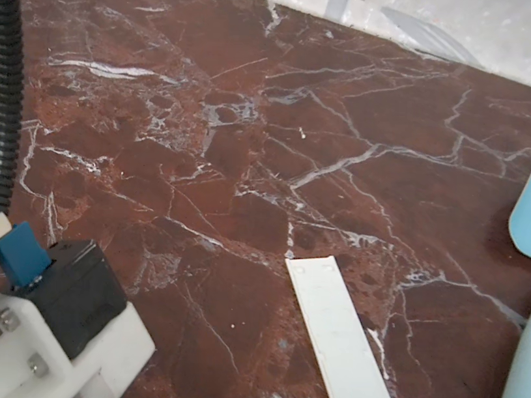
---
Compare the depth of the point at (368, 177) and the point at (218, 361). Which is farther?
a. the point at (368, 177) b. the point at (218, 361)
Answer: a
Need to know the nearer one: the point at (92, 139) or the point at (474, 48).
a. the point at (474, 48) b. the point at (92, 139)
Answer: b
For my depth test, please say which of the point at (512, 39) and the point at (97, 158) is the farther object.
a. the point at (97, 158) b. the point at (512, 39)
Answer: b
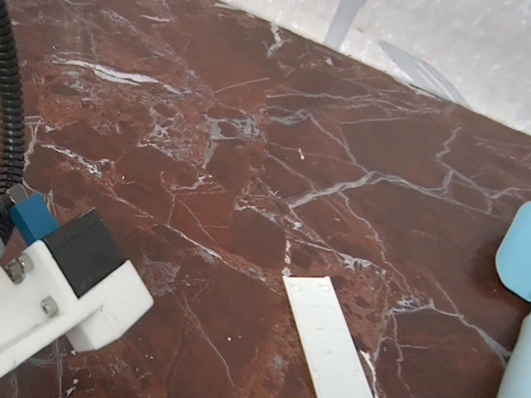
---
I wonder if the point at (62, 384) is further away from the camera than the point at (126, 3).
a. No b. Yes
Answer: a
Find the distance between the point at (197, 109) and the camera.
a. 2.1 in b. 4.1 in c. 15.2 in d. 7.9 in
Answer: c
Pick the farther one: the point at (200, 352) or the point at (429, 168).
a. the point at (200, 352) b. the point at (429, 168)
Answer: b
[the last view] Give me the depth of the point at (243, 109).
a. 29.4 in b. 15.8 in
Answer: b
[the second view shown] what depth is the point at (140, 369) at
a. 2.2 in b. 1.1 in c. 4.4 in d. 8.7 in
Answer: d
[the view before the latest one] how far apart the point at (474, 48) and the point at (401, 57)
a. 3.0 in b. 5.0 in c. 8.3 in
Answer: a
